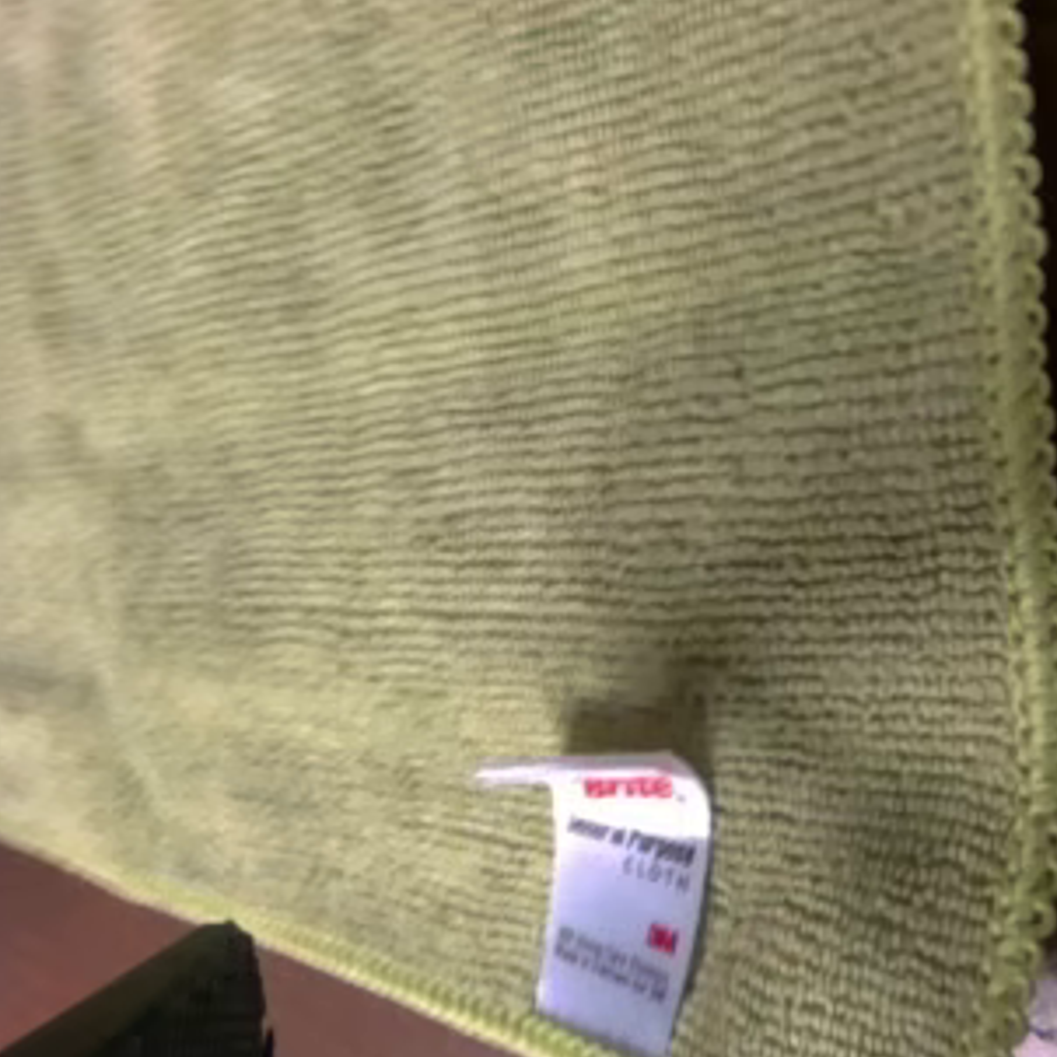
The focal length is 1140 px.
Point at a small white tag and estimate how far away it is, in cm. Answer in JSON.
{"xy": [628, 796], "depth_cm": 11.8}
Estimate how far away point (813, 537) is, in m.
0.10
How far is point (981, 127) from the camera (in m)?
0.09
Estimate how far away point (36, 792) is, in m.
0.21
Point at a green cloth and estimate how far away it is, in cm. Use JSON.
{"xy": [386, 344], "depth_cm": 13.2}
